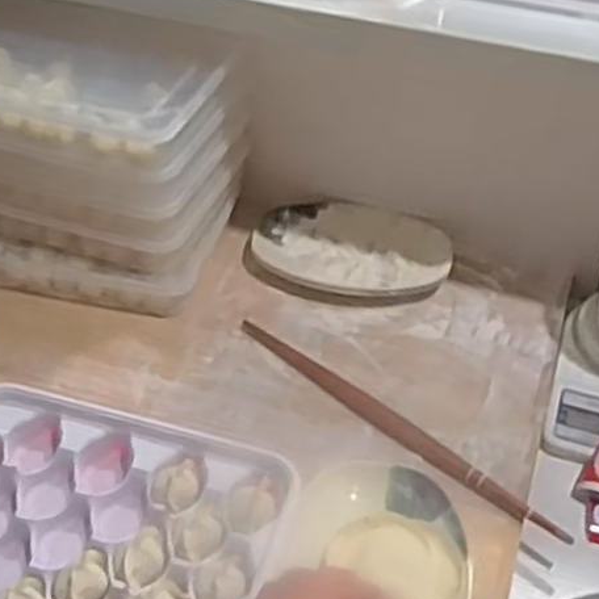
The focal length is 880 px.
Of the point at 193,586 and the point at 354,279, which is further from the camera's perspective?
the point at 354,279

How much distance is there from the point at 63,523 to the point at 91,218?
0.312 metres

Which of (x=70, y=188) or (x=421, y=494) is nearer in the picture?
(x=421, y=494)

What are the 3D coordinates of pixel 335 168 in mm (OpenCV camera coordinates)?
(38, -136, 957)

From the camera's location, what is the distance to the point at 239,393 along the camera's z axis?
2.521 feet

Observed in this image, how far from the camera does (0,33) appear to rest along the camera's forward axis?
87.7cm

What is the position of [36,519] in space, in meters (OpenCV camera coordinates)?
(-0.195, 0.163, 0.632)

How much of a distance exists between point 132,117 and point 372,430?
342mm

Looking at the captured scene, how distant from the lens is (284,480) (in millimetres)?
658

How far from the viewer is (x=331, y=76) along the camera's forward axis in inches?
35.75

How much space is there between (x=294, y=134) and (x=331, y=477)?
0.407m

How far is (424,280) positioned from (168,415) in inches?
11.78

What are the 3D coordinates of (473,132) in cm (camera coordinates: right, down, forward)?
(17.6, -16.7, 92.6)

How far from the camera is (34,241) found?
873 millimetres

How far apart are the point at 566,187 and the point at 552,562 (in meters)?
0.402

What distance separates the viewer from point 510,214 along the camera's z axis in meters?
0.946

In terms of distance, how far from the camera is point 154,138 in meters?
0.752

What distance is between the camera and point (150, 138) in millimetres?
755

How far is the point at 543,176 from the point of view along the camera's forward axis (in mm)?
921

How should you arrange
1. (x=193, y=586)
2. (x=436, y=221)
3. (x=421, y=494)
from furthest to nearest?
(x=436, y=221) → (x=421, y=494) → (x=193, y=586)

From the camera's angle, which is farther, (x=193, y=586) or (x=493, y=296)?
(x=493, y=296)

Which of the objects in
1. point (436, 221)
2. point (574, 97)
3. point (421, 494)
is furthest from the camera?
point (436, 221)

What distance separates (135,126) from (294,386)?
0.262 m
